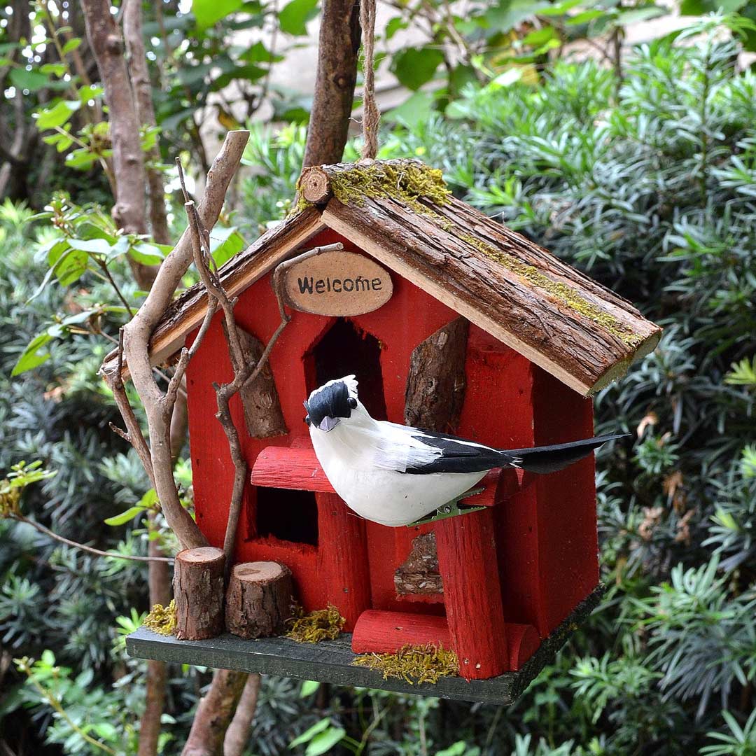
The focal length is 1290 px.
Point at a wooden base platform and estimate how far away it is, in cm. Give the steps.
Location: (341, 657)
Opposite edges: (126, 649), (549, 661)
Size in pixels = sqrt((549 - 126)^2 + (661 - 649)^2) = 423 px
Real size ≈ 18.6 cm
Depth = focal length * real size / size in pixels = 1290 * 18.6 / 423 = 56.7 cm
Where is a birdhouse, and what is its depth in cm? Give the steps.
Location: (413, 368)
Opposite edges: (383, 164), (435, 693)
Size in pixels = sqrt((435 - 383)^2 + (693 - 164)^2) = 532 px
Real size ≈ 23.3 cm
Depth = focal length * real size / size in pixels = 1290 * 23.3 / 532 = 56.5 cm
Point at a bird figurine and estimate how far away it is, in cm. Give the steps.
Location: (409, 459)
Opposite edges: (313, 447), (624, 436)
Size in pixels = sqrt((624 - 313)^2 + (447 - 436)^2) = 311 px
Real size ≈ 12.1 cm
Depth = focal length * real size / size in pixels = 1290 * 12.1 / 311 = 50.2 cm
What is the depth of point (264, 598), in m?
0.582
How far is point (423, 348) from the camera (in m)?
0.553
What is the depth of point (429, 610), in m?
0.580
